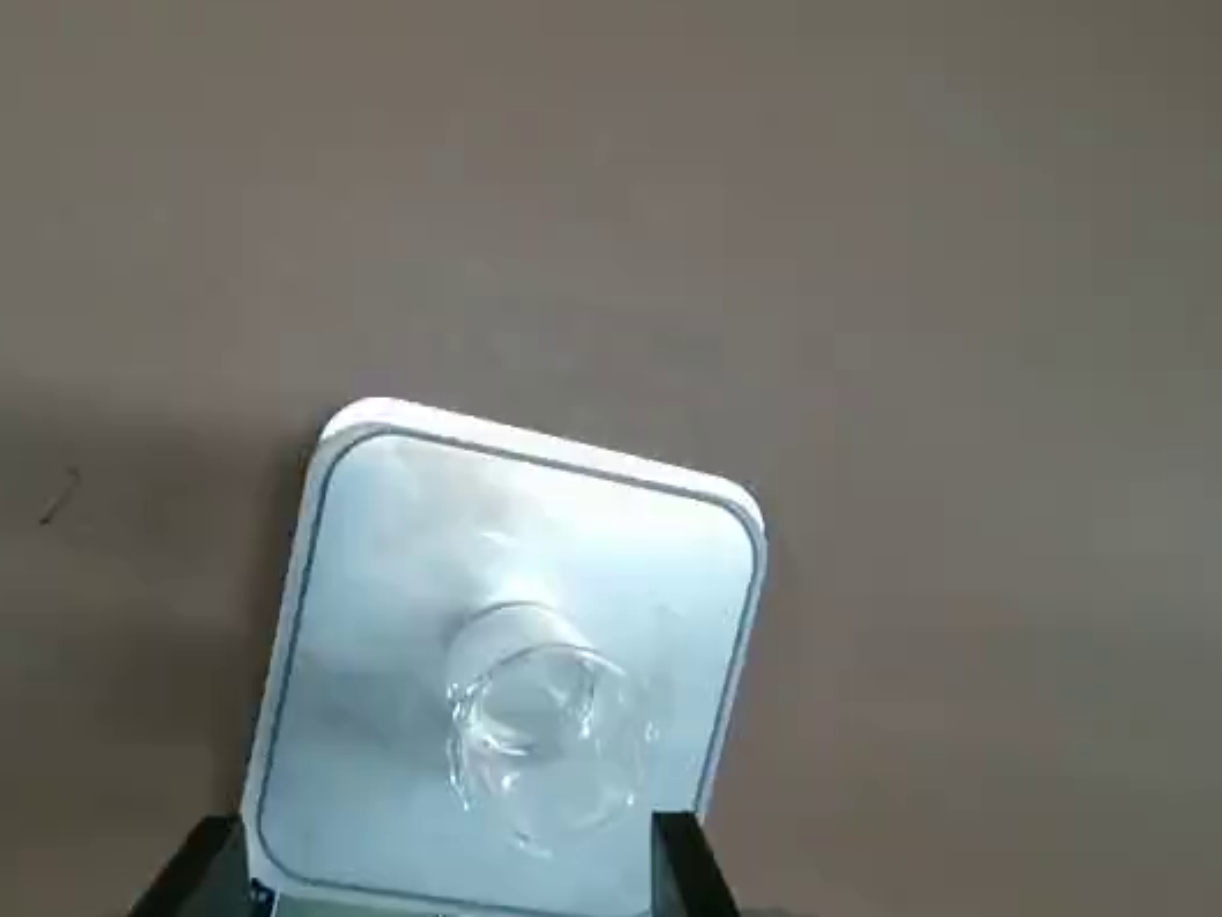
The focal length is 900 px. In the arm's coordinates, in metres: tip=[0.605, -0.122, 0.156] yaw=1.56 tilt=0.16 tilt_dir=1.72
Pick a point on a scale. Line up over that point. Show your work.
Scale: at (513, 627)
Going straight down, the gripper lands at: (419, 672)
Error right in the image ≈ 0.028 m
Error up in the image ≈ 0.013 m
Image right, in the arm's axes = (cos(yaw), sin(yaw)) = (cos(1.56), sin(1.56)) = (0.011, 1.000)
Image up, in the arm's axes = (-sin(yaw), cos(yaw)) = (-1.000, 0.011)
Move = error right × image right + error up × image up = 0.028 × (0.011, 1.000) + 0.013 × (-1.000, 0.011) = (-0.013, 0.028) m
Goal = tip + move = (0.605, -0.122) + (-0.013, 0.028) = (0.592, -0.094) m
Distance to move = √((-0.013)² + 0.028²) = 0.031 m
Lined up already (within 0.02 m)? 0.031 ≥ 0.02, so no
